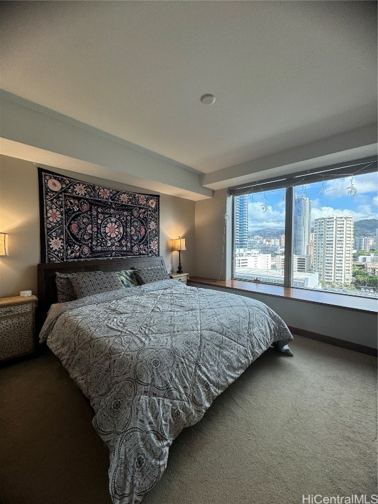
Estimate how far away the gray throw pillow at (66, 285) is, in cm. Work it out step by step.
Edge pixels: (64, 273), (67, 302)
Physical span: about 35.6 cm
Apparent span = sqrt((67 - 64)^2 + (302 - 273)^2) = 29 px
Focal length: about 200 px
Depth = focal length * physical span / apparent span = 200 * 35.6 / 29 = 245.5 cm
